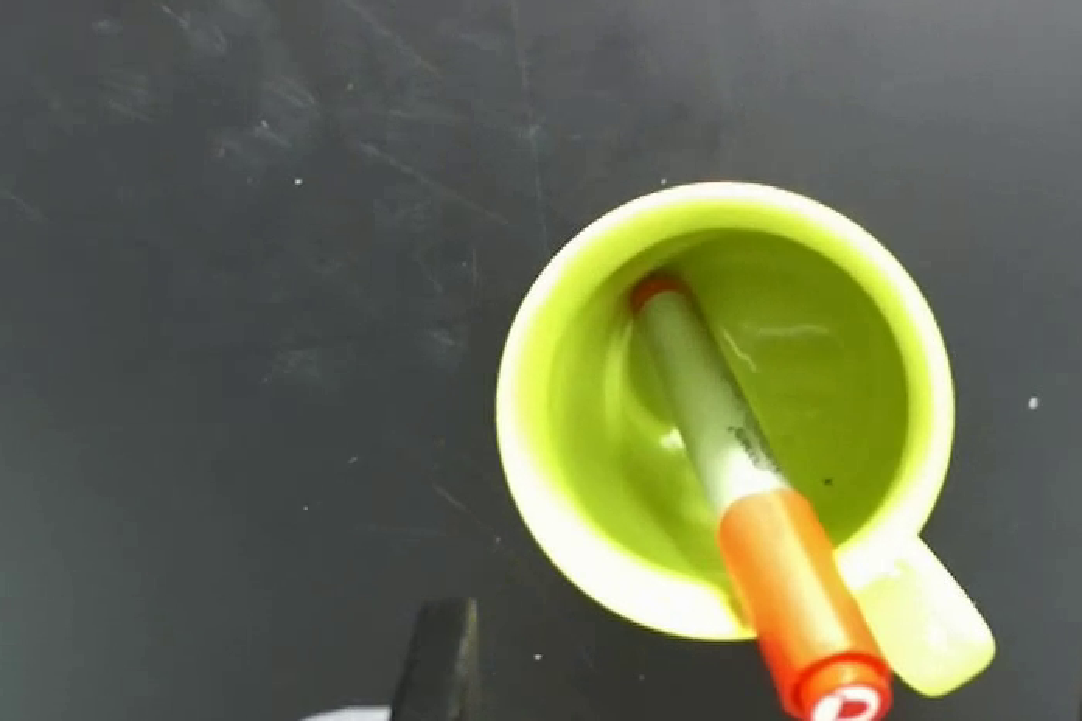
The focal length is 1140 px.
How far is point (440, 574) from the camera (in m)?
0.334
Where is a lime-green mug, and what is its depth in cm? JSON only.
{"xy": [815, 309], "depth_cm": 28.4}
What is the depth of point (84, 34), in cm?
33.0
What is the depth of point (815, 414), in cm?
29.1
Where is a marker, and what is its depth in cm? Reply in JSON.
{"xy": [815, 639], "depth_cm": 18.9}
